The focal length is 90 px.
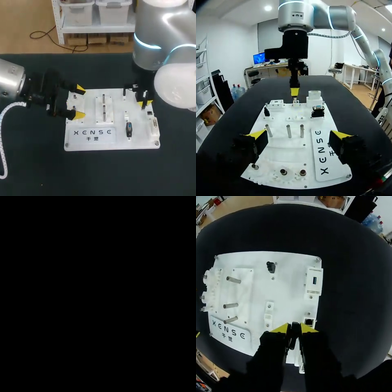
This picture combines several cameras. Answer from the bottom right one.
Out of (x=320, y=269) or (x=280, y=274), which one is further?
(x=280, y=274)

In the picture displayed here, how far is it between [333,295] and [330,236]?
5.97 inches

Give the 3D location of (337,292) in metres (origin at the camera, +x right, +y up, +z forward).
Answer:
(0.092, 0.002, 0.176)

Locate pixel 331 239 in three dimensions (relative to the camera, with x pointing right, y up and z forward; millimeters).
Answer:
(94, 138, 180)

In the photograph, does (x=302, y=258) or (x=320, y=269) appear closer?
(x=320, y=269)

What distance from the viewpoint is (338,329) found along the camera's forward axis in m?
0.174

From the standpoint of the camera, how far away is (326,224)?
18.2cm

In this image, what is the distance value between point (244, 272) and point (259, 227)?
13.5cm

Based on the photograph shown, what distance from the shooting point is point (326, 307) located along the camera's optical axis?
17.5 cm

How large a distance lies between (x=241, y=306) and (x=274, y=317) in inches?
2.97

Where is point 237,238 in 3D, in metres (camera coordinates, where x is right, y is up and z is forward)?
(-0.167, 0.159, 0.181)

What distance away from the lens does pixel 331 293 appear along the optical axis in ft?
0.578

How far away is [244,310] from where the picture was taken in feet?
0.547

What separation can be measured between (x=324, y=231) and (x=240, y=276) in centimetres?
23.1

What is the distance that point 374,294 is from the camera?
0.572 feet

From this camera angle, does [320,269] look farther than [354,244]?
No

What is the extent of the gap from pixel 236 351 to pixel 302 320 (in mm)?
207

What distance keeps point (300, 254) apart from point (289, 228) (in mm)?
87

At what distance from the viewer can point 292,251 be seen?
17.9 cm

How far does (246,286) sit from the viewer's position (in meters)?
0.168

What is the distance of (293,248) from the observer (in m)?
0.179
